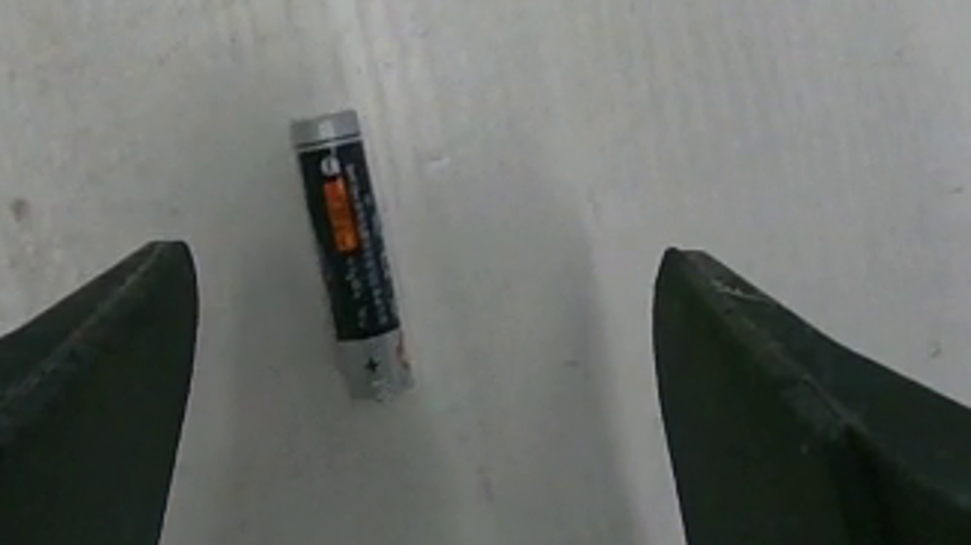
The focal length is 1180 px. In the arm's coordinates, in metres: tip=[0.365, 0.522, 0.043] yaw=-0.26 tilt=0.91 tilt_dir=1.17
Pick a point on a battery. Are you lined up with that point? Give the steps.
Battery: pixel (326, 144)
Where the gripper would land if lowered vertically: (391, 257)
Error right in the picture ≈ -0.010 m
Error up in the picture ≈ 0.017 m
Picture right, in the arm's axes = (cos(yaw), sin(yaw)) = (cos(-0.26), sin(-0.26)) = (0.966, -0.257)
Picture up, in the arm's axes = (-sin(yaw), cos(yaw)) = (0.257, 0.966)
Move = error right × picture right + error up × picture up = -0.010 × (0.966, -0.257) + 0.017 × (0.257, 0.966) = (-0.005, 0.019) m
Target = tip + move = (0.365, 0.522) + (-0.005, 0.019) = (0.360, 0.541) m
Length of the move = √((-0.005)² + 0.019²) = 0.01965 m
Lined up (within 0.02 m)? 0.01965 < 0.02, so yes
